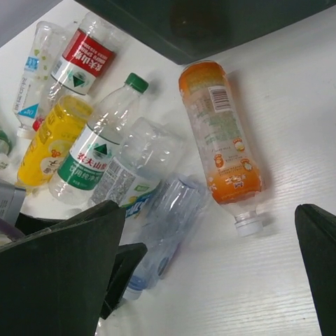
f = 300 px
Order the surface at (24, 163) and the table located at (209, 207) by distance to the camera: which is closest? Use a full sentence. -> Of the surface at (24, 163) and the table located at (209, 207), the lower depth value goes to the table located at (209, 207).
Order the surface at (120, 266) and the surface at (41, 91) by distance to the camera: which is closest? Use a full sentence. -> Of the surface at (120, 266) and the surface at (41, 91), the lower depth value goes to the surface at (120, 266).
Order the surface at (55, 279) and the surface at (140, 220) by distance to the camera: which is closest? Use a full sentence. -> Of the surface at (55, 279) and the surface at (140, 220), the lower depth value goes to the surface at (55, 279).
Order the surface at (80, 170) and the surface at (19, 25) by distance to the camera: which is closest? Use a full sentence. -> Of the surface at (80, 170) and the surface at (19, 25), the lower depth value goes to the surface at (80, 170).
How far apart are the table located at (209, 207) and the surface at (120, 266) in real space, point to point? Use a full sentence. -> The distance from the table located at (209, 207) to the surface at (120, 266) is 14.3 cm.
